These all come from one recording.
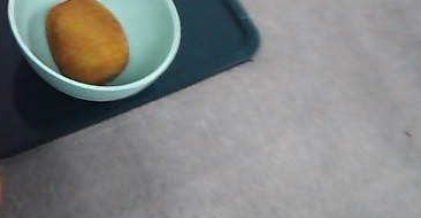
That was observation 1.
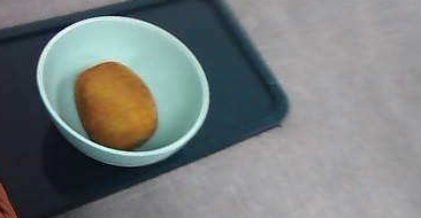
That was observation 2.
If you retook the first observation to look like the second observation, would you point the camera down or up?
up

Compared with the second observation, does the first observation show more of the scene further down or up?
down

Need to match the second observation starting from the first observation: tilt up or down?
up

